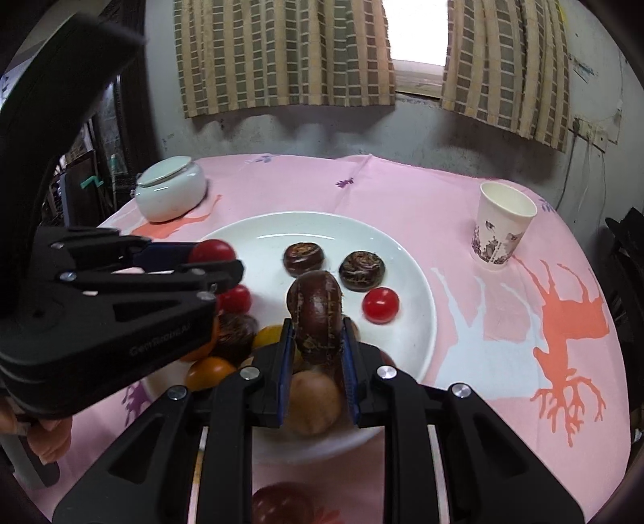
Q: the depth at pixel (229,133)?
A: Approx. 98 centimetres
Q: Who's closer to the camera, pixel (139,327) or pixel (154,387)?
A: Pixel (139,327)
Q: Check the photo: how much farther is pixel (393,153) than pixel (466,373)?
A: Approx. 67 centimetres
